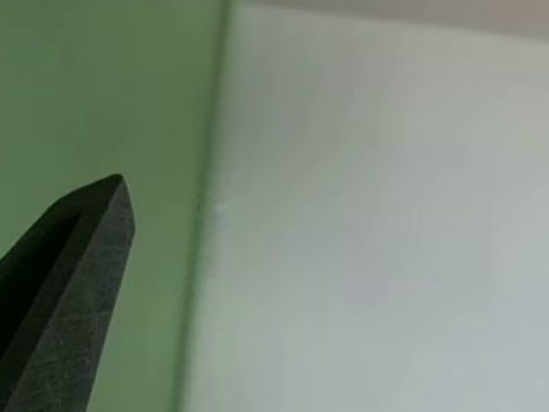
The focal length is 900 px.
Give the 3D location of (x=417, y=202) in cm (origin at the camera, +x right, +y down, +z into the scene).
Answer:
(6.0, -0.1, 37.2)

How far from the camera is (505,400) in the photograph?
0.358 metres

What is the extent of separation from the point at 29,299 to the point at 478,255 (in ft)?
0.953

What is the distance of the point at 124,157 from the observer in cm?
37.6

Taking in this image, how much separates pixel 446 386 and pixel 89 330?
274mm

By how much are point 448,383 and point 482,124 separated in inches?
4.31

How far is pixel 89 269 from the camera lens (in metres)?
0.108

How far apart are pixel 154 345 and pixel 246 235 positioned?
0.186ft

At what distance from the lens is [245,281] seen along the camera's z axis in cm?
36.9

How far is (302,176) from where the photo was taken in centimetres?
37.5

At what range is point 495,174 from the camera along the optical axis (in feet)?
1.223

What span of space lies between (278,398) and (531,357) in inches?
4.14

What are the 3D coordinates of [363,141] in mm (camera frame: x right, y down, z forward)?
(38, -27, 376)

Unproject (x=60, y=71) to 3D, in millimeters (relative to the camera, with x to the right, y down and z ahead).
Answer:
(-84, -54, 382)

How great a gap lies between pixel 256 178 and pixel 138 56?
2.73 inches

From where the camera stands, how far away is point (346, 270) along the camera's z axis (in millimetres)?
368

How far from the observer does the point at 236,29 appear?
0.385 meters

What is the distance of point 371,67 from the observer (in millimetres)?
381
